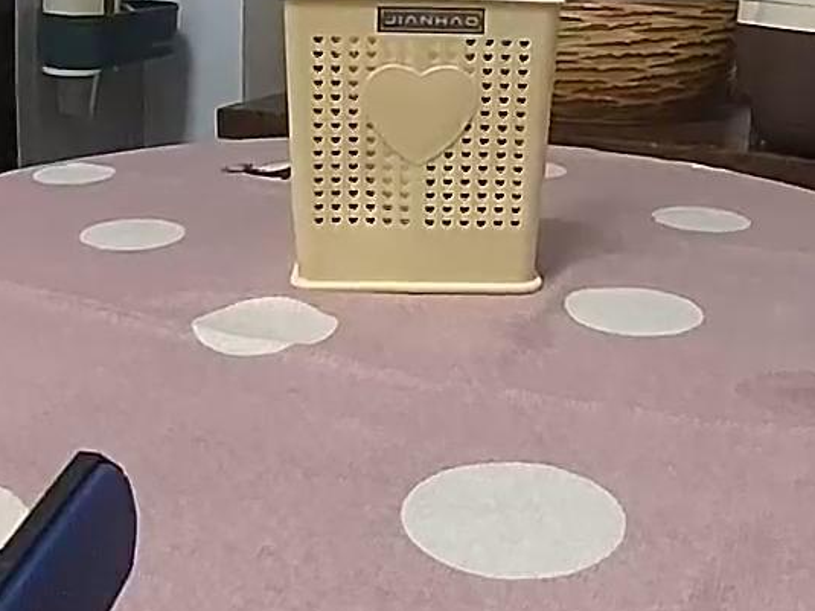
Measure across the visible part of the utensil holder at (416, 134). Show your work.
True size ≈ 13.0 cm
Edges: (290, 141), (544, 141)
Size in the image = 544 - 290 = 254 px
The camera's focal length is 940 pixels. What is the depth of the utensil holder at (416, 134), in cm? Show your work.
Depth = focal length × true size / size in the image = 940 × 13.0 / 254 = 48.1 cm
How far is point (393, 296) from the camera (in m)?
0.481
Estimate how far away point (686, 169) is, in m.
0.815
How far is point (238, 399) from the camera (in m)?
0.358
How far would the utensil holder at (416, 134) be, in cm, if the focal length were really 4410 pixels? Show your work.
Depth = focal length × true size / size in the image = 4410 × 13.0 / 254 = 225.7 cm
